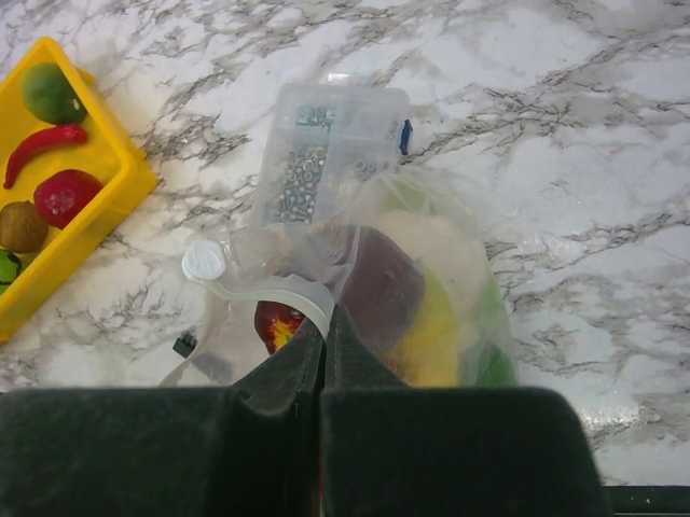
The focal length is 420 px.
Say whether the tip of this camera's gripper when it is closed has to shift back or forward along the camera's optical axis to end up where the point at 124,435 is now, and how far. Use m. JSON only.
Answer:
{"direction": "back", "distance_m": 0.117}

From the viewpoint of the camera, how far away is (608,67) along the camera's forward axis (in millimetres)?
374

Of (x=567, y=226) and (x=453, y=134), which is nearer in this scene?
(x=567, y=226)

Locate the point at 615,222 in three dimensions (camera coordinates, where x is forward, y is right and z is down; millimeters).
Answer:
(359, 229, -33)

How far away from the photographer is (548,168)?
1.249ft

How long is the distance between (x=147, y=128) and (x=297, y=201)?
0.24m

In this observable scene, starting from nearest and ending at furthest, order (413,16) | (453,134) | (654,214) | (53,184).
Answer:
(654,214) → (453,134) → (413,16) → (53,184)

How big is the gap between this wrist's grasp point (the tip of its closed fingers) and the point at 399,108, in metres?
0.29

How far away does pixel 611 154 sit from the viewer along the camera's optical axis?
0.37m

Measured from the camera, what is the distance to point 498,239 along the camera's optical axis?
0.39 meters

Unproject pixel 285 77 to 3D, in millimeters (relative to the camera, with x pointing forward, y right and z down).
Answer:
(477, -71, -208)

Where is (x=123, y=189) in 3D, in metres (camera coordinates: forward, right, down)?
(0.479, -0.256, -0.082)

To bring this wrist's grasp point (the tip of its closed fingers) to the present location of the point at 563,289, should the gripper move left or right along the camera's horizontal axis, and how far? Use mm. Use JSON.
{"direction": "right", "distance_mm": 194}

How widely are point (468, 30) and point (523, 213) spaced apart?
19.4 cm

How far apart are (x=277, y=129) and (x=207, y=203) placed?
117 millimetres

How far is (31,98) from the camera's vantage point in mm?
510

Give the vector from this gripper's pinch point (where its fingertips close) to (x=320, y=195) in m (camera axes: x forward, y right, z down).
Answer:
(0.292, -0.022, -0.087)

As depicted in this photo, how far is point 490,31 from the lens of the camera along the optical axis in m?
0.41

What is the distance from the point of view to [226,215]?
480 mm

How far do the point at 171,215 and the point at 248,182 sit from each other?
0.11 m

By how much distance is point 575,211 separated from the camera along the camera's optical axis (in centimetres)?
37.0

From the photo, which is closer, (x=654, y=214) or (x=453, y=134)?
(x=654, y=214)

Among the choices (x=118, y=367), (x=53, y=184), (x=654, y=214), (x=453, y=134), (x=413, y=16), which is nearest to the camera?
(x=654, y=214)

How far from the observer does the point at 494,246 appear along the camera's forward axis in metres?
0.39

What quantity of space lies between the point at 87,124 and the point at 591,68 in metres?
0.59

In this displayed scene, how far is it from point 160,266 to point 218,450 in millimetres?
510

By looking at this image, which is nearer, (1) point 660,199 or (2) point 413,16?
(1) point 660,199
